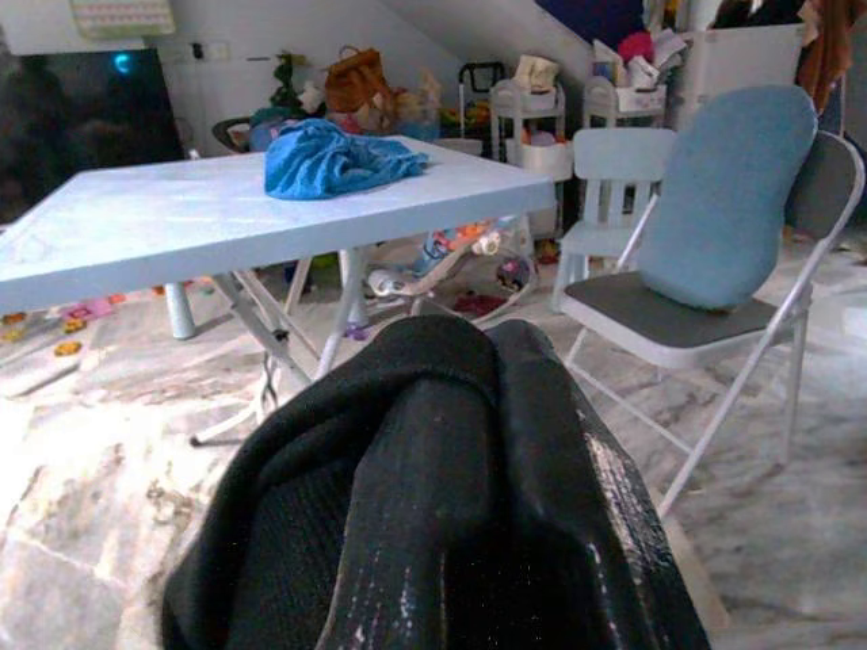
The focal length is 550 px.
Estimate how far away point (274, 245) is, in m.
0.666
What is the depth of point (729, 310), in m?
1.077
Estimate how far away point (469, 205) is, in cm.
75.0
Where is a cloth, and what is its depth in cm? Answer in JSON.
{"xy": [314, 161], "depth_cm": 80.0}
